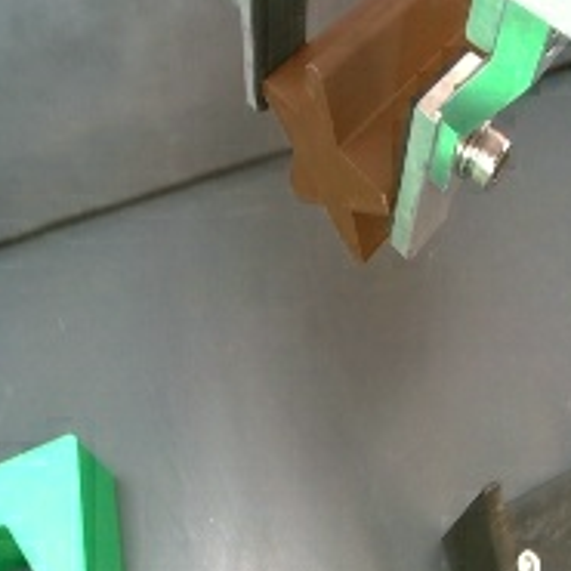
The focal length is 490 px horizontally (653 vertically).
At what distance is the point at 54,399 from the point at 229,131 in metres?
0.166

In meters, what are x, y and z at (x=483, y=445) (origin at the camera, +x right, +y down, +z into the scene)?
(0.107, 0.065, 0.259)

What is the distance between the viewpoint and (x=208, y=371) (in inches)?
11.24

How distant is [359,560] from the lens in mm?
242

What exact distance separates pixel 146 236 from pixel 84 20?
10.9 centimetres

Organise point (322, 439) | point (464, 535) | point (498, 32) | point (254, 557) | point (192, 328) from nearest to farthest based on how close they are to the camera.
point (498, 32)
point (464, 535)
point (254, 557)
point (322, 439)
point (192, 328)

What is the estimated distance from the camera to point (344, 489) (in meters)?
0.255

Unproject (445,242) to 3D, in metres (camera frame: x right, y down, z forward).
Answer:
(0.105, -0.021, 0.310)

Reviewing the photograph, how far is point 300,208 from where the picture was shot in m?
0.328

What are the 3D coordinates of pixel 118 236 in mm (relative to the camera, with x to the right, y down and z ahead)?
(-111, -25, 328)

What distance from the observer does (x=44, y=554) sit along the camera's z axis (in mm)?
204

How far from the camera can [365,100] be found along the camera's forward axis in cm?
13.5

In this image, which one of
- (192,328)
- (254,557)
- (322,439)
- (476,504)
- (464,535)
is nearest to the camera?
(476,504)

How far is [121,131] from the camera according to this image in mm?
320

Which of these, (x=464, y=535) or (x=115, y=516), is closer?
(x=464, y=535)

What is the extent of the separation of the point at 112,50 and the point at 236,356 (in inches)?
6.59

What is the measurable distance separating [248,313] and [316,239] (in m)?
0.059

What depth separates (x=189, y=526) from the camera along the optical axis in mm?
253

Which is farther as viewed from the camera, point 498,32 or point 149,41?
point 149,41

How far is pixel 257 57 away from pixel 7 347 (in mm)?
237

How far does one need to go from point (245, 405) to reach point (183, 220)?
10.9cm

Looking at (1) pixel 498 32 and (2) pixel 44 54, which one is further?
(2) pixel 44 54

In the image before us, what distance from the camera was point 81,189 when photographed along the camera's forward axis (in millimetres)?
325
